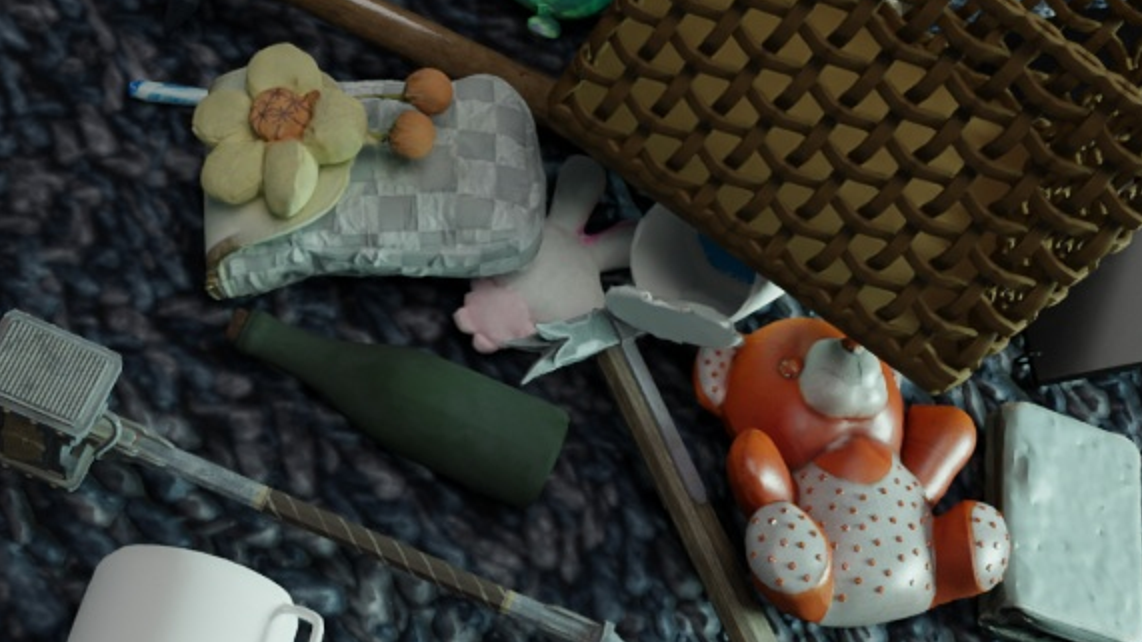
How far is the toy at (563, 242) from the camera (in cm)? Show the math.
Endpoints: (606, 171), (474, 349)
Actual span: about 11.9 cm
Span in pixels = sqrt((606 - 474)^2 + (349 - 171)^2) = 222 px
Focal length: about 1840 px
Distance = focal length * actual span / span in pixels = 1840 * 11.9 / 222 = 98.6 cm
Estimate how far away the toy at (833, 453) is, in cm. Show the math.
Endpoints: (803, 317), (893, 621)
Actual span: about 16.7 cm
Span in pixels = sqrt((893 - 803)^2 + (621 - 317)^2) = 317 px
Distance = focal length * actual span / span in pixels = 1840 * 16.7 / 317 = 96.9 cm
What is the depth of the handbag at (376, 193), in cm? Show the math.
Endpoints: (202, 206), (545, 177)
Actual span: about 17.3 cm
Span in pixels = sqrt((545 - 202)^2 + (206 - 177)^2) = 344 px
Distance = focal length * actual span / span in pixels = 1840 * 17.3 / 344 = 92.5 cm
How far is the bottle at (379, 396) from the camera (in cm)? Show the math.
Endpoints: (230, 327), (556, 463)
Actual span: about 17.7 cm
Span in pixels = sqrt((556 - 230)^2 + (463 - 327)^2) = 353 px
Distance = focal length * actual span / span in pixels = 1840 * 17.7 / 353 = 92.3 cm
